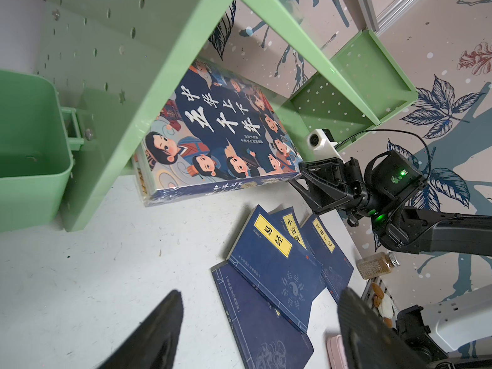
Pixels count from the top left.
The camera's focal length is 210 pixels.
Q1. How far is the cartoon-covered book at 215,145 from my fingertips (m)? Answer in JSON.
A1. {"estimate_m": 0.158}

Q2. Looking at this frame, how far are the fingertips from the yellow label at 263,226 (m)? Answer in JSON.
A2. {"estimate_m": 0.323}

